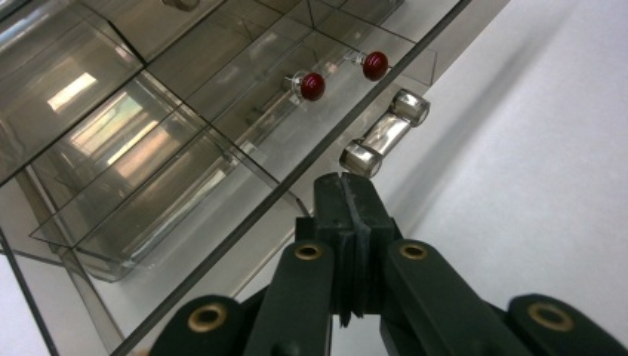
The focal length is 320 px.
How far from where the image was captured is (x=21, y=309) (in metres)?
0.163

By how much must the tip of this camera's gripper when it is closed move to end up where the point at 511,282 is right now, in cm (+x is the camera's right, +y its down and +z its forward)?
(6.3, 3.1, 0.4)

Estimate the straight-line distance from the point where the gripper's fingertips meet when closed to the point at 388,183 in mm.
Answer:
44

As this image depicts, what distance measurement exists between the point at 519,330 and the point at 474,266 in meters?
0.080

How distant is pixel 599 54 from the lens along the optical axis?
0.508ft

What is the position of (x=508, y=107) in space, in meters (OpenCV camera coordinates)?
(0.093, -0.034, 0.153)

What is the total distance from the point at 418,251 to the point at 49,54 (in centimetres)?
11.7

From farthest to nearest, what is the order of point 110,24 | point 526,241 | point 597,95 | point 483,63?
point 483,63
point 597,95
point 526,241
point 110,24

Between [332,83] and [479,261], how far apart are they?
0.122m

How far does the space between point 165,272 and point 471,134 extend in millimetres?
160

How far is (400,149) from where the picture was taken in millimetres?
156

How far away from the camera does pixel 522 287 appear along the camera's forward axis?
0.116 metres

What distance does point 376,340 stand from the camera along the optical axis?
0.387 feet

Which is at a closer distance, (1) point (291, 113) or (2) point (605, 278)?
(2) point (605, 278)

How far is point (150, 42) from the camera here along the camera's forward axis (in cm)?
11.3

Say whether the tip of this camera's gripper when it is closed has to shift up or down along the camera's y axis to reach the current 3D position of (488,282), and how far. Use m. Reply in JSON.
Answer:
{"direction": "down", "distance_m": 0.031}

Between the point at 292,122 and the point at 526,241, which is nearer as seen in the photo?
the point at 526,241

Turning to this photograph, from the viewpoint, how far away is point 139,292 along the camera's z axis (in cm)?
15.2

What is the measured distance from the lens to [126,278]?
0.158 meters

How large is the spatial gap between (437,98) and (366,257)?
0.404 ft

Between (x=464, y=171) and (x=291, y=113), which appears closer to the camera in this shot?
(x=464, y=171)

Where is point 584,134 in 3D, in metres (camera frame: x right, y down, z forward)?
(0.117, -0.019, 0.138)

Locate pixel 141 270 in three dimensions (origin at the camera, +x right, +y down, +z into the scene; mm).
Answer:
(-85, 46, 158)

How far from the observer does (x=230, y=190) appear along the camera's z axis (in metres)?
0.169

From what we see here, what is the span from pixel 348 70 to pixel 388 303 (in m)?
0.155

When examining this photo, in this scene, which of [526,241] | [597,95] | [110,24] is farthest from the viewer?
[597,95]

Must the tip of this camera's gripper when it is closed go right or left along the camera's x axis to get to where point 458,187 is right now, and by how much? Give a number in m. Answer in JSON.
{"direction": "right", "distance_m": 0.053}
